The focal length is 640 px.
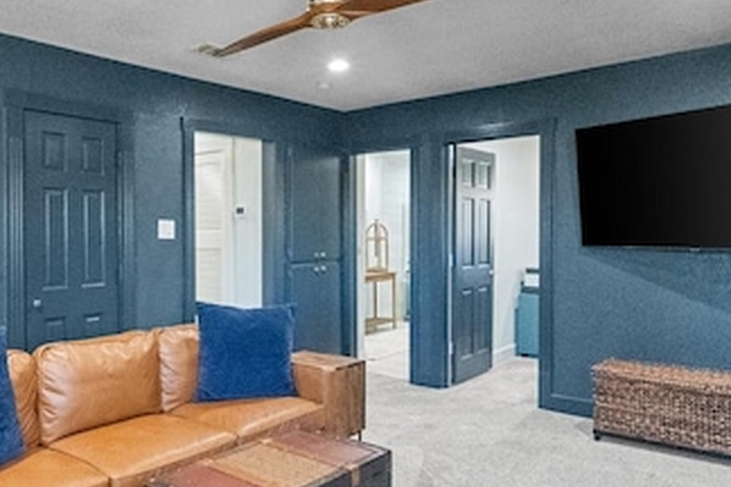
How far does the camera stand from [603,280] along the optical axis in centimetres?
453

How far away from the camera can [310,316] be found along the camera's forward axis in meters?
5.47

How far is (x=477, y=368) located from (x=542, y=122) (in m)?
2.25

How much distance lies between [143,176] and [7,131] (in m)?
0.91

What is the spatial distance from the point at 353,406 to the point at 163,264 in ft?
5.32

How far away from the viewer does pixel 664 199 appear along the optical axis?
13.1 feet

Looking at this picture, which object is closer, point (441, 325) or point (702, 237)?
point (702, 237)

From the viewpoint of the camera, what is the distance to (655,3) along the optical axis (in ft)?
10.5

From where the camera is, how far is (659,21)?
349 cm

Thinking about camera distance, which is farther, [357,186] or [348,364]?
[357,186]

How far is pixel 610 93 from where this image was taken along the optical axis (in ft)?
14.5

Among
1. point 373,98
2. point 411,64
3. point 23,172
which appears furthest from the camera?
point 373,98

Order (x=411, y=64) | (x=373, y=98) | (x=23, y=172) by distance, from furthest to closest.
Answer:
(x=373, y=98) → (x=411, y=64) → (x=23, y=172)

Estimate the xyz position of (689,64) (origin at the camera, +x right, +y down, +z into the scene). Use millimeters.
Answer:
(1963, -1111, 4137)

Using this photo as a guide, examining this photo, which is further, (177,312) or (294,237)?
(294,237)

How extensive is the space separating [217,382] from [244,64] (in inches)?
80.7

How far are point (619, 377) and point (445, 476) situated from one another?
4.25ft

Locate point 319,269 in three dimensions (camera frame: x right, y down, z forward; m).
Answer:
(-0.43, 0.22, 5.59)

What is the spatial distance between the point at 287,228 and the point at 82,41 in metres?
2.24

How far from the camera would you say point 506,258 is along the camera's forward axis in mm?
6541

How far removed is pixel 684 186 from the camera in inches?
153

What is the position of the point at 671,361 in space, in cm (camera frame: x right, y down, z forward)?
(190, 74, 431)

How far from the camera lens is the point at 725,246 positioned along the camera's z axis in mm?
3791
